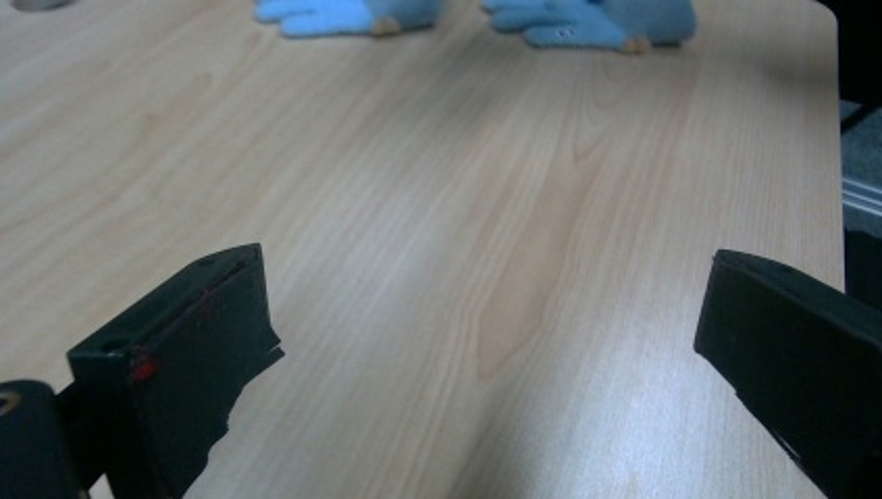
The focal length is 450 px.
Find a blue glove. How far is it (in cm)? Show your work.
Position in the image: (623, 25)
Edge pixels: (494, 25), (695, 25)
Span in the image = 695 - 494 = 201 px
Physical span ≈ 12.7 cm
Distance from the camera = focal length · physical span / span in the image = 450 · 12.7 / 201 = 28.4 cm
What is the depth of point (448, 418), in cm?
16.1
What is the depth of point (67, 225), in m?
0.207
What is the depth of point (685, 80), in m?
0.277
